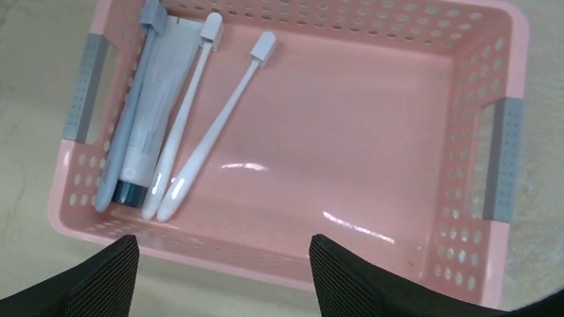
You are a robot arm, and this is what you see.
Could you tell me the width of the tube at 177,44? A rough figure will do. Say it as you would aloud.
twenty-seven millimetres
How long is the tube at 177,44 in actual size? A rough figure will do. Say it as you would aloud.
one hundred seventy-one millimetres
Tell me how far into the scene the pink basket at 347,157 sits, measured from the camera. A rough figure will do. Say it as you would aloud.
three hundred forty-seven millimetres
